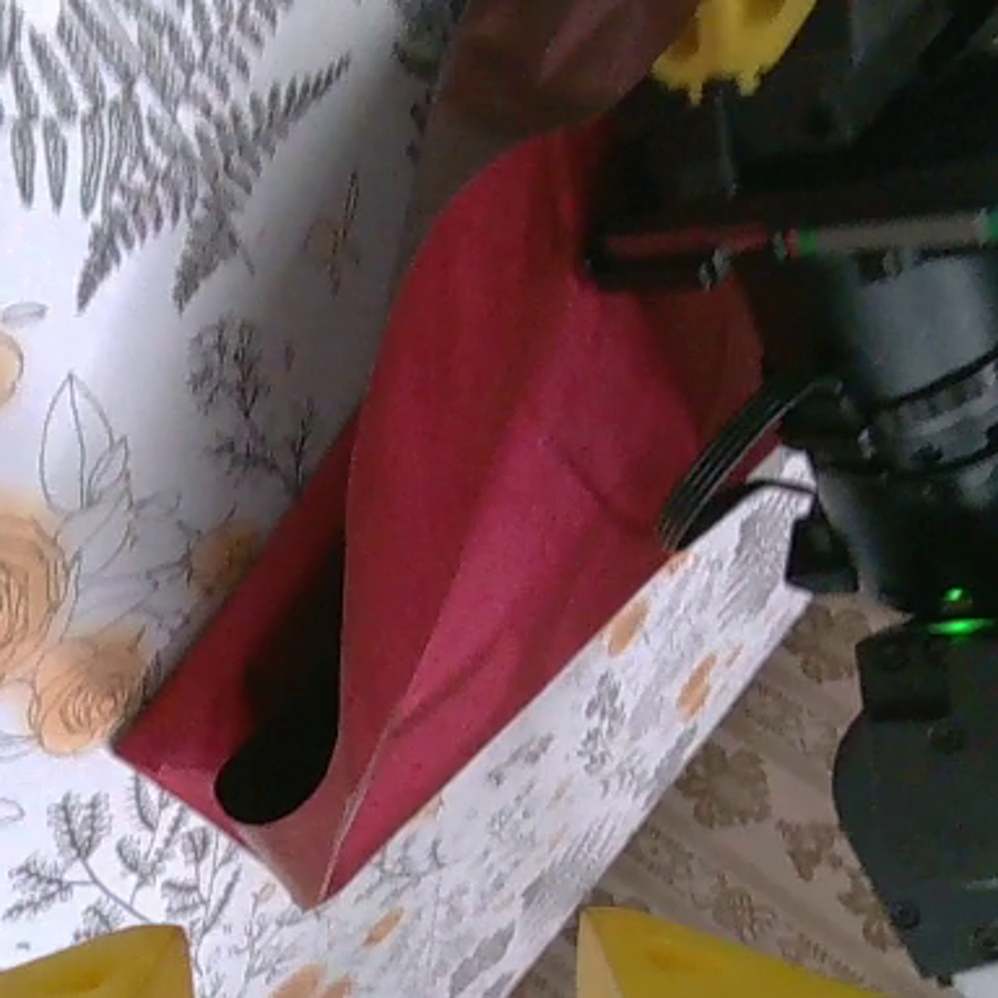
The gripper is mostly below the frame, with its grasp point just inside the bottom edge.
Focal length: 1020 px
Q: Please say distance from gripper finger tip until the paper near column 531, row 492. In cm, please.
A: 16.8
